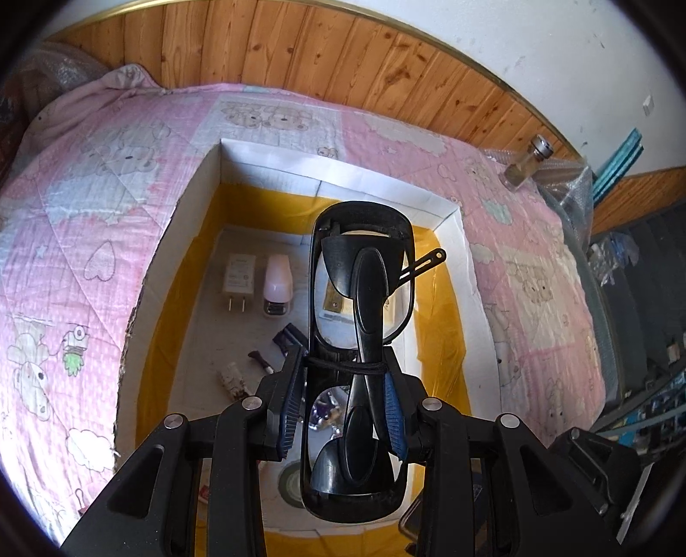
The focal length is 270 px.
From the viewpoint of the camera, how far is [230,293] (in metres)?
0.225

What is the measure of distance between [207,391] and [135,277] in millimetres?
139

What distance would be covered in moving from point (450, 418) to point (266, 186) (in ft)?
0.705

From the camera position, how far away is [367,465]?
0.281ft

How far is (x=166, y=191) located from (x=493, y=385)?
393mm

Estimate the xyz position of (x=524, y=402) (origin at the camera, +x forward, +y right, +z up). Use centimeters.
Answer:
(30.1, 27.6, -18.5)

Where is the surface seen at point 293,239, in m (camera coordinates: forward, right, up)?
(0.280, -0.053, 0.042)

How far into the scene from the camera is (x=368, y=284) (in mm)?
110

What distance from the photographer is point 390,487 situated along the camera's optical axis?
0.267 feet

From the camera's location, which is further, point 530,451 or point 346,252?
point 346,252

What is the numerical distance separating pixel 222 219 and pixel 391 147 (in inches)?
14.15

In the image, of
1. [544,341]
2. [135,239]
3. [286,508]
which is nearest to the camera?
[286,508]

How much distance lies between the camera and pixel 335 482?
8.3cm

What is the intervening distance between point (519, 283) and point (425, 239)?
0.925ft

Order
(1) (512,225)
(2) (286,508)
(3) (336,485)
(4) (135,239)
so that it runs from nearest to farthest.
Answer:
1. (3) (336,485)
2. (2) (286,508)
3. (4) (135,239)
4. (1) (512,225)

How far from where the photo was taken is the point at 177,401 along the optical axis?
17.2 cm

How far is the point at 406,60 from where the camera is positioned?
405 millimetres

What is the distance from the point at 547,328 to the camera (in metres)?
0.395

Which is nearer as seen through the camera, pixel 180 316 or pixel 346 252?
pixel 346 252

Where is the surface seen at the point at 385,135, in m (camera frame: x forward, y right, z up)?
(0.478, 0.085, 0.288)

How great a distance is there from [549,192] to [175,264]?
1129mm

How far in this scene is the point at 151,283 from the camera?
0.115 m

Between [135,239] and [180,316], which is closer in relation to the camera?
[180,316]
